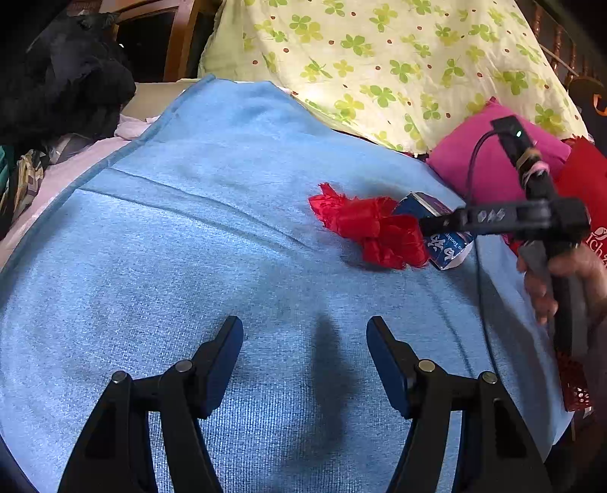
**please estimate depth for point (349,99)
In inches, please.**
about 24.2 in

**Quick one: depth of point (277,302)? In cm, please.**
about 14.5 cm

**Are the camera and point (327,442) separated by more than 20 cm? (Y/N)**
N

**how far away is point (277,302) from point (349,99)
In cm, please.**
about 74.4 cm

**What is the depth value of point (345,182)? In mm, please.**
about 295 mm

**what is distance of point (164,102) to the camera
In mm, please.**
about 369 mm

